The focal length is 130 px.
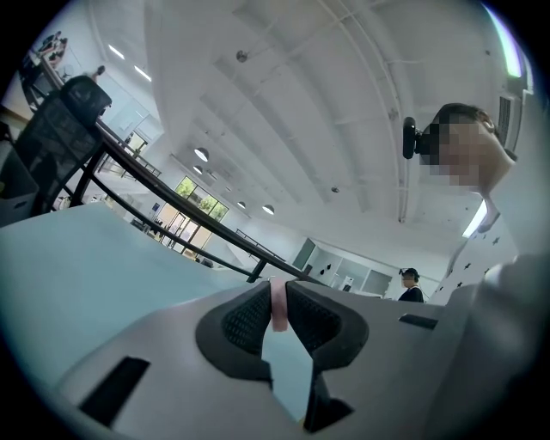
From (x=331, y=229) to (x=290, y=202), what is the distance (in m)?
2.767

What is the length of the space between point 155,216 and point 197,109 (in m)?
5.877

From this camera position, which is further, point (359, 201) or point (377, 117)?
point (359, 201)

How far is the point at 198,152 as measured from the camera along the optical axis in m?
3.223

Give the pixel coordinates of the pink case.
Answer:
[279, 308]

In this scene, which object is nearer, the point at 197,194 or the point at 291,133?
the point at 291,133

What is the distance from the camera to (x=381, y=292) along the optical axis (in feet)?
11.601

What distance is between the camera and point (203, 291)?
1.591 feet

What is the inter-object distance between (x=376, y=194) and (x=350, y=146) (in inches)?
60.78

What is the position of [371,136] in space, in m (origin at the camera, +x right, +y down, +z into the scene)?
(1.757, -1.517, 1.848)

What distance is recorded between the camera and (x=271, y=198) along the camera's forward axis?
7.067 metres

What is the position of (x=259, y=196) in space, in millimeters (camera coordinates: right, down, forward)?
(-983, -1225, 7203)

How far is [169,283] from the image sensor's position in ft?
1.230

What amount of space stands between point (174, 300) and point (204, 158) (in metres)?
4.094

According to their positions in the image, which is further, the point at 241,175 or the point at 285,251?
the point at 241,175

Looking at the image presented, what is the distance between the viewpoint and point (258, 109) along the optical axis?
261.1 cm

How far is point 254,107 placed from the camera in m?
2.693

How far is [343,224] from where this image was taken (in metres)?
4.147
